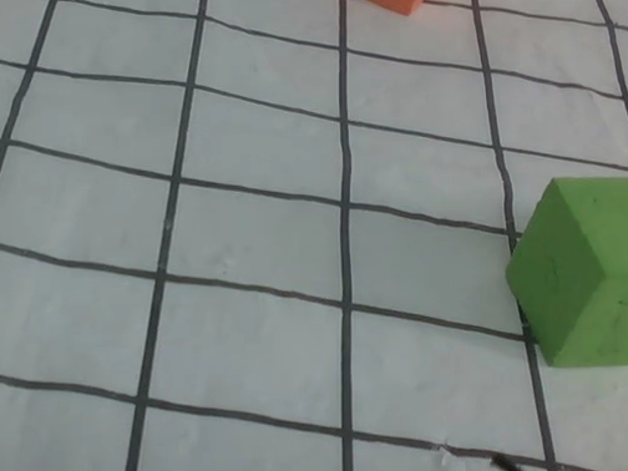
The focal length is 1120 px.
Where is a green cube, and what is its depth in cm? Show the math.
Location: (619, 272)
Edge pixels: (619, 178), (619, 364)
Size in the image = 364 - 178 = 186 px
True size: about 4.8 cm
Depth = focal length * true size / size in the image = 1120 * 4.8 / 186 = 28.9 cm
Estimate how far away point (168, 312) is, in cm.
28.7
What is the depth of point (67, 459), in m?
0.25
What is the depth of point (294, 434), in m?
0.27
